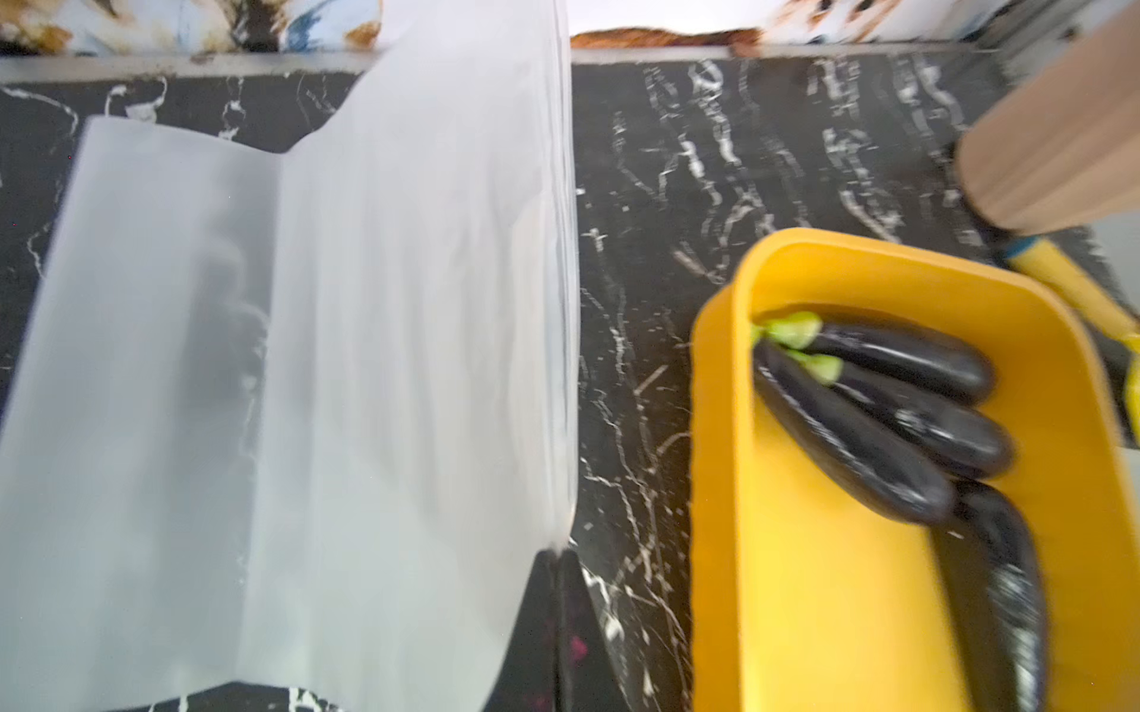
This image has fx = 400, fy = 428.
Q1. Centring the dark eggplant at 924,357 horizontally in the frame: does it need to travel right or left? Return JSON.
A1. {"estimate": "left"}

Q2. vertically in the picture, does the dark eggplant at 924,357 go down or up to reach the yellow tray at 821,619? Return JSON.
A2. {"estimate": "down"}

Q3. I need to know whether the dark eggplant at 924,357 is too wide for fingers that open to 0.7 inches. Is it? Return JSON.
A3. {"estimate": true}

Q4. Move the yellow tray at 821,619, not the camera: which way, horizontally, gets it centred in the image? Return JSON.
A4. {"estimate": "left"}

